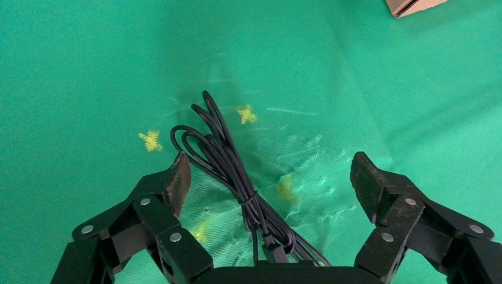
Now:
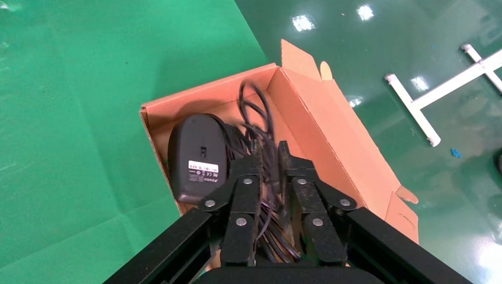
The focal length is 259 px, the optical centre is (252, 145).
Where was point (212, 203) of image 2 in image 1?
on the gripper
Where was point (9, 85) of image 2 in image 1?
out of view
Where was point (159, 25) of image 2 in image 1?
out of view
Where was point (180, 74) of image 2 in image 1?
out of view
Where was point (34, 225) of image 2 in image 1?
out of view
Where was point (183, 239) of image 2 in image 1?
on the gripper
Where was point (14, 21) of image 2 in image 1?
out of view
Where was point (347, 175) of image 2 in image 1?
out of view
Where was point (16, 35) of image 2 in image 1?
out of view
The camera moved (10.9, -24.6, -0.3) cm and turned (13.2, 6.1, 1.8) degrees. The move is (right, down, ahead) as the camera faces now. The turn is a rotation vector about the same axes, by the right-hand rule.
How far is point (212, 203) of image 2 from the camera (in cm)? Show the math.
Match in image 1: it moves with the camera, so can't triangulate
Estimated depth ≈ 10.0 cm
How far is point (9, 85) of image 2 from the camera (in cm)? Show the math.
Match in image 1: out of view, so can't triangulate
Estimated depth ≈ 27.3 cm
